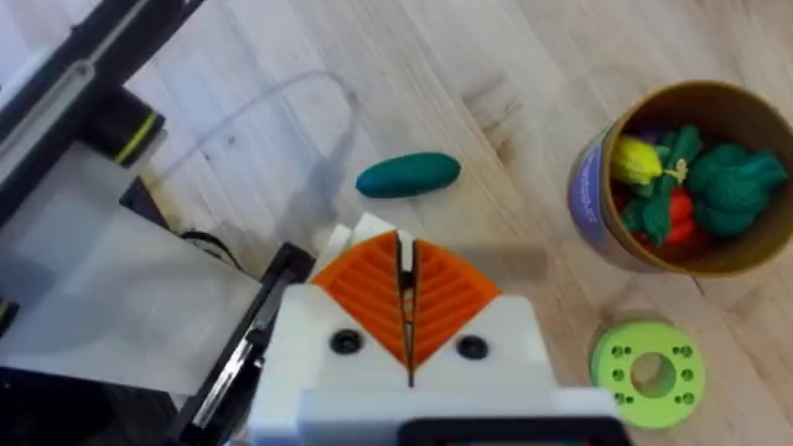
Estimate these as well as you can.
What gripper opening do I need for the dark-green vegetable at [409, 174]? (in inches) Number only.
1.4

Please estimate the real-world length of the dark-green vegetable at [409, 174], taking its longest visible dimension. (in inches) Number only.
3.5

Estimate the distance between the camera and the dark-green vegetable at [409, 174]. (in inches) Number only.
14.9

Estimate the distance between the camera and the bucket at [595, 196]. (in inches) Number only.
13.0

